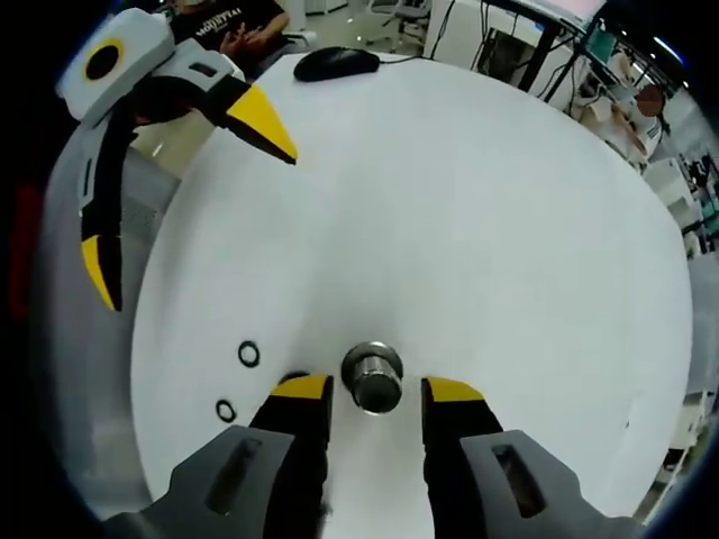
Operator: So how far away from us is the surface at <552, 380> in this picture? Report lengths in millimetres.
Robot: 138 mm.
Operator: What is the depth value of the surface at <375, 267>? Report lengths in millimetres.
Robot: 162 mm.
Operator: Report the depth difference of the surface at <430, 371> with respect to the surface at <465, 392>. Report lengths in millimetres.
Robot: 64 mm.
